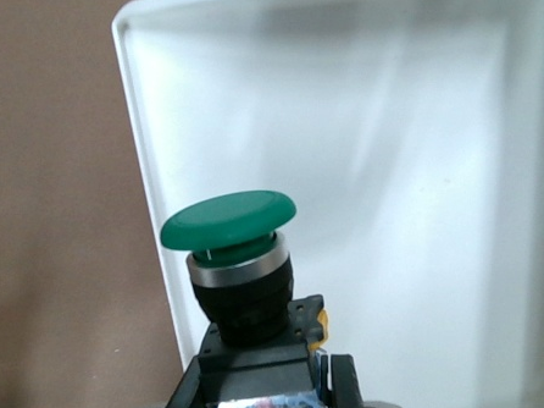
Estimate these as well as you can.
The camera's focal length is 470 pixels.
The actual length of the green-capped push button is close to 3.7 centimeters.
